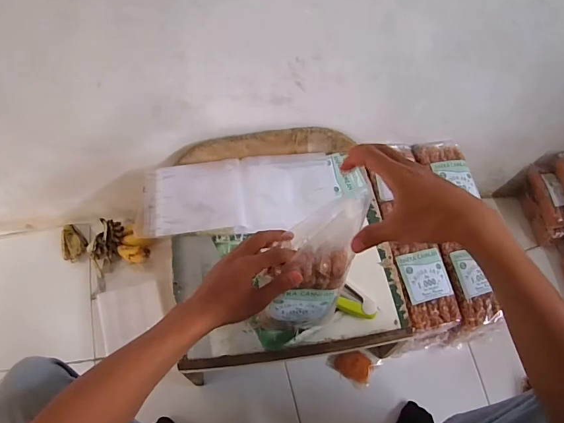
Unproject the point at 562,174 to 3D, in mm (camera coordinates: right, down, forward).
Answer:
(737, -104, 866)

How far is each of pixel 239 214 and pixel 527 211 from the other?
77.0 centimetres

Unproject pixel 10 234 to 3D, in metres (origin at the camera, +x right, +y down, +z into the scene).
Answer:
(-0.739, 0.057, 0.925)

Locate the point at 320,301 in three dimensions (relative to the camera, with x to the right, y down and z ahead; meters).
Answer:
(0.054, 0.124, 0.548)

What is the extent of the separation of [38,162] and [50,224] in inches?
8.76

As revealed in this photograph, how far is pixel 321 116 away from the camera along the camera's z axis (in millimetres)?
770

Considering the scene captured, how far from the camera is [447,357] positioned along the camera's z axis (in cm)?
76.7

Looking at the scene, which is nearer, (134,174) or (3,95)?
(3,95)

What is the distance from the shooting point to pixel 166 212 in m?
0.744

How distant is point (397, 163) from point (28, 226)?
949 millimetres

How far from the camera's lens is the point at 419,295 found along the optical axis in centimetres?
70.4

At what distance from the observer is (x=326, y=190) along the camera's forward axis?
0.774m

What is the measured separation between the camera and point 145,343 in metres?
0.381

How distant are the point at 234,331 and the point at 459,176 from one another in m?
0.549

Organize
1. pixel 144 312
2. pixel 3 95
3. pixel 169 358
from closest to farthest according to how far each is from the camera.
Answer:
pixel 169 358, pixel 3 95, pixel 144 312

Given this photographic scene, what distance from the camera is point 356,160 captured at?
404 mm

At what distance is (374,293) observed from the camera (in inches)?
26.12

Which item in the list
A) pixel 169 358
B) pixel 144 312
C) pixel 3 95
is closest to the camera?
pixel 169 358

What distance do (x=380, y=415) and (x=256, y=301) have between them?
1.452ft

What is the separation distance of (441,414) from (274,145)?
25.15 inches

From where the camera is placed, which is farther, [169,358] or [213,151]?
[213,151]

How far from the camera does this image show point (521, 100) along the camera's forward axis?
0.743 metres

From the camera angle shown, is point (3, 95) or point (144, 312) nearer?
point (3, 95)
